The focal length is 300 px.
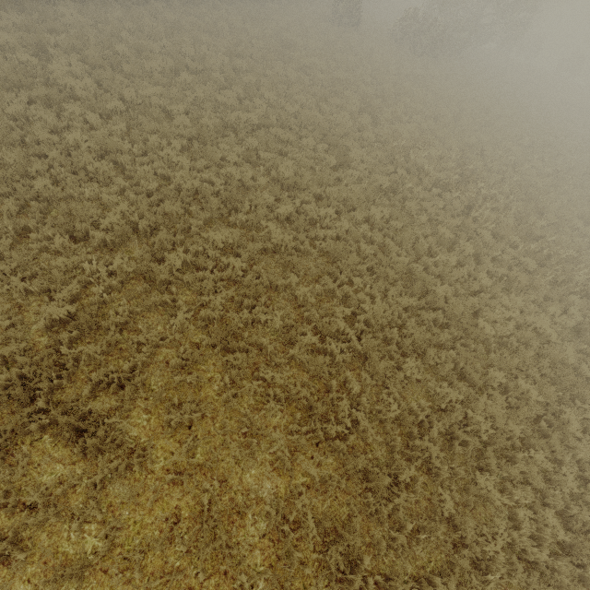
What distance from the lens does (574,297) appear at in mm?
10258

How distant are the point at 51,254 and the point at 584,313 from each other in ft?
53.8

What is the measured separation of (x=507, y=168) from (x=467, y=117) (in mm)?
6746

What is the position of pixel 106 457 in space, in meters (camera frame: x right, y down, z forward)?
(-3.17, 2.74, 4.96)

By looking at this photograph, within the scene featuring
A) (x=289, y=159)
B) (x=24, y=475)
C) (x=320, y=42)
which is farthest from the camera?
(x=320, y=42)

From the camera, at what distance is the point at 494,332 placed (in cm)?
828

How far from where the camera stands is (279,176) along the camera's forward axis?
34.6ft

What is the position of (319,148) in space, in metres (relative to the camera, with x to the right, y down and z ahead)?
(1.03, -6.15, 12.42)

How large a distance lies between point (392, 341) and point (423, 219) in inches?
216

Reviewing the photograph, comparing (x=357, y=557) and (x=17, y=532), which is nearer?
(x=17, y=532)

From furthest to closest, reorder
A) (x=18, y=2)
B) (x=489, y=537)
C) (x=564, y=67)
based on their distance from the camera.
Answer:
1. (x=564, y=67)
2. (x=18, y=2)
3. (x=489, y=537)

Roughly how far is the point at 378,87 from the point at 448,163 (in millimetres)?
9759

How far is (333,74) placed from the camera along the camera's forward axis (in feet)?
61.0

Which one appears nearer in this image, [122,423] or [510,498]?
[122,423]

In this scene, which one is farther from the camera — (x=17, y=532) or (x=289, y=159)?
(x=289, y=159)

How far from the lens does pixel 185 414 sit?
500 cm

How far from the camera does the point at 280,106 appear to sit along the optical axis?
13812 millimetres

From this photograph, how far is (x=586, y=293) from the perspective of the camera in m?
11.3

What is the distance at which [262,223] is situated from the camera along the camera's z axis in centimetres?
856

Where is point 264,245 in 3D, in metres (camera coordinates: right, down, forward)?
(-0.88, -1.41, 8.44)

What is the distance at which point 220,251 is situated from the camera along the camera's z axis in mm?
8148
